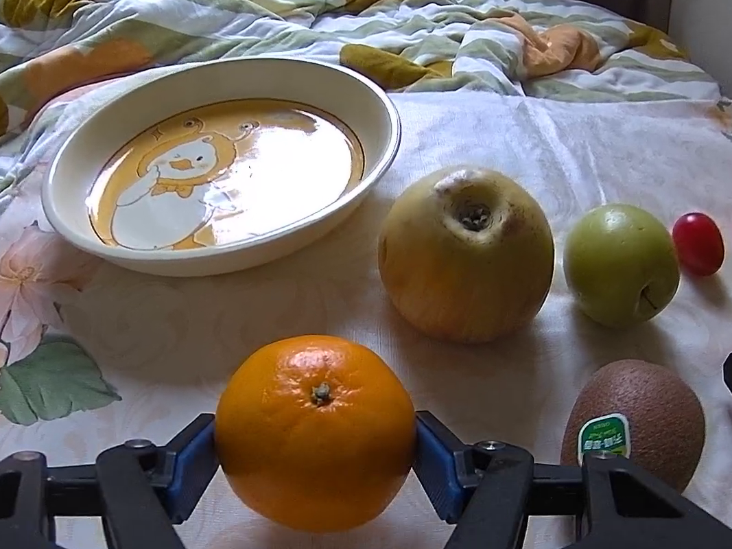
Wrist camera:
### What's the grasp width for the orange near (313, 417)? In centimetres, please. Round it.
5 centimetres

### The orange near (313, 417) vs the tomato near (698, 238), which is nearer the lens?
the orange

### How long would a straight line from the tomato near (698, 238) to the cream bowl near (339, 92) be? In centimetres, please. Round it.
22 centimetres

